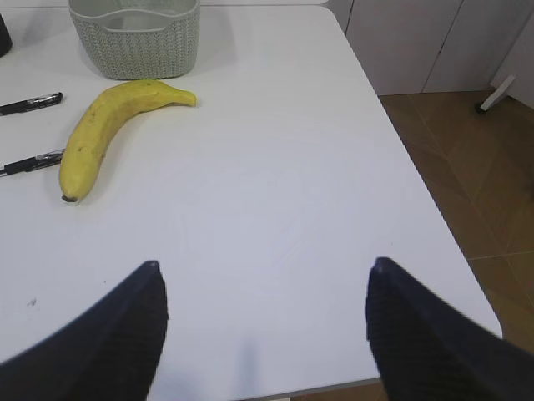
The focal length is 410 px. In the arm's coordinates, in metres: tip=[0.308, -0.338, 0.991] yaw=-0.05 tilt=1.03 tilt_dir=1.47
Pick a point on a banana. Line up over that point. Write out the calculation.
Banana: at (104, 129)
Going straight down, the gripper lands at: (236, 389)
Gap right in the picture ≈ -0.144 m
Gap up in the picture ≈ 0.248 m
Picture right, in the arm's axes = (cos(yaw), sin(yaw)) = (cos(-0.05), sin(-0.05)) = (0.999, -0.050)
Picture up, in the arm's axes = (-sin(yaw), cos(yaw)) = (0.050, 0.999)
Move = gap right * picture right + gap up * picture up = -0.144 * (0.999, -0.050) + 0.248 * (0.050, 0.999) = (-0.131, 0.255) m
Target = tip + move = (0.308, -0.338) + (-0.131, 0.255) = (0.177, -0.083) m
Length of the move = sqrt((-0.131)^2 + 0.255^2) = 0.287 m
Lined up before the move (within 0.02 m)? 0.287 >= 0.02, so no
